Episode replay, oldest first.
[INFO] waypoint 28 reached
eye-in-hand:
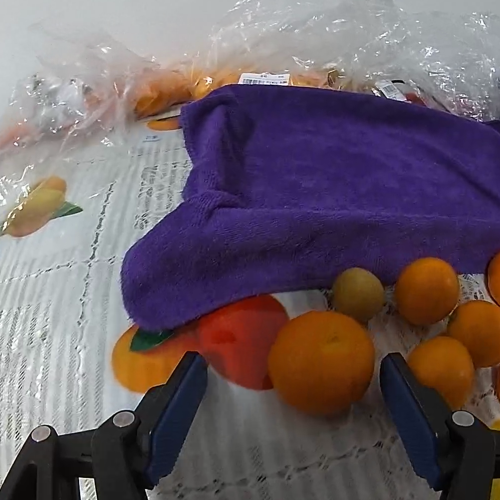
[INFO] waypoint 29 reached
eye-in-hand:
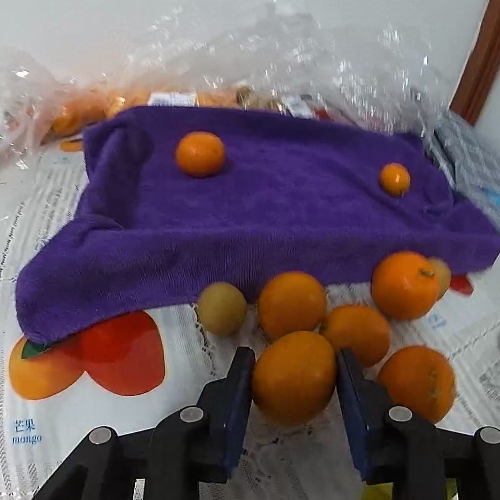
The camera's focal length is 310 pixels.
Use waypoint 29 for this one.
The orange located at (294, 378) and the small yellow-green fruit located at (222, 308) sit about 2.1 inches from each other.
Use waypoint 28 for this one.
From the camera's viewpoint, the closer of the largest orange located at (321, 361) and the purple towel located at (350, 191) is the largest orange.
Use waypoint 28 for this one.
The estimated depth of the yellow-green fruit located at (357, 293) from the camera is 5.3 inches.
